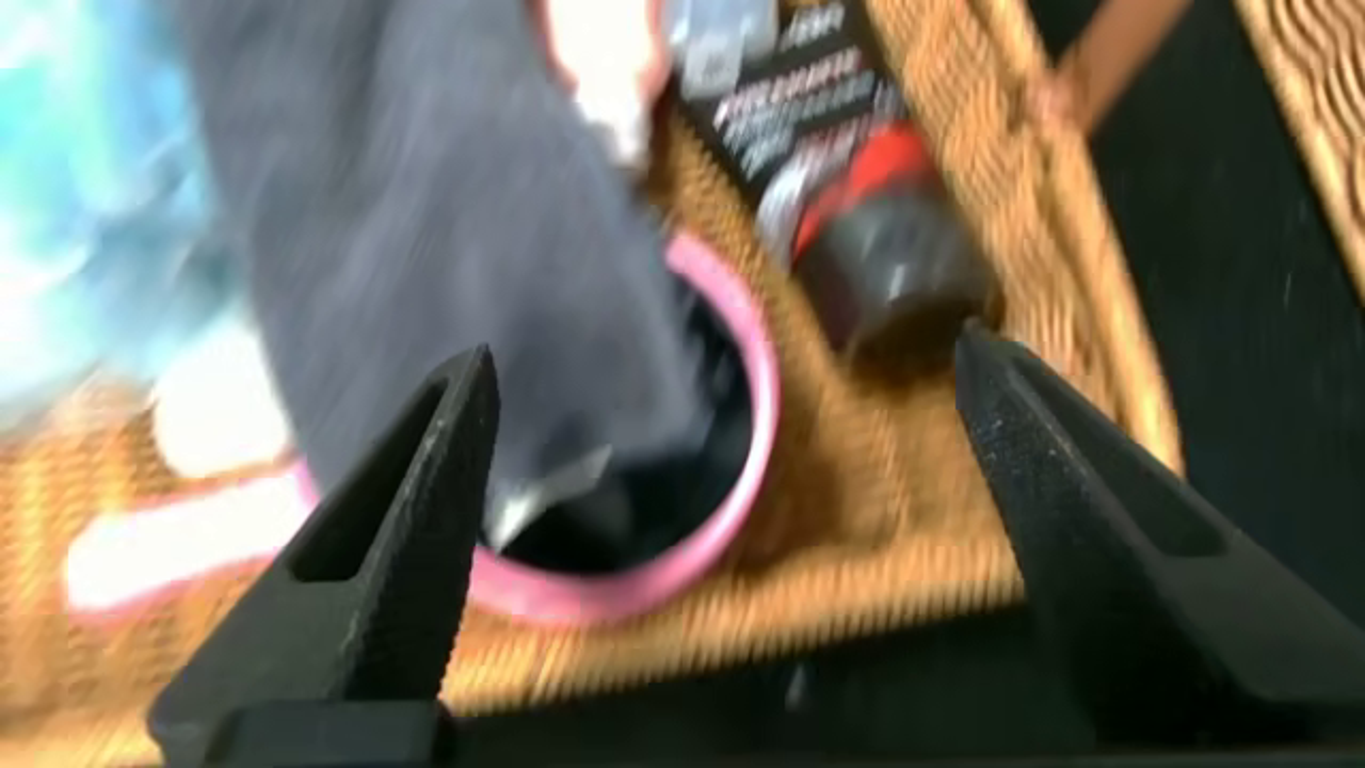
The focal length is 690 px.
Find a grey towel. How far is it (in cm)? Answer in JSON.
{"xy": [427, 214], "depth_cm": 15.2}
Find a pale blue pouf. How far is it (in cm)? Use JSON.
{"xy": [75, 193], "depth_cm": 14.2}
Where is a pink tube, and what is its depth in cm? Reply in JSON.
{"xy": [182, 555], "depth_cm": 15.4}
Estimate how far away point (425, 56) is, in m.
0.170
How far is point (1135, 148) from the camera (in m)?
0.226
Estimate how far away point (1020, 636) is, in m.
0.195
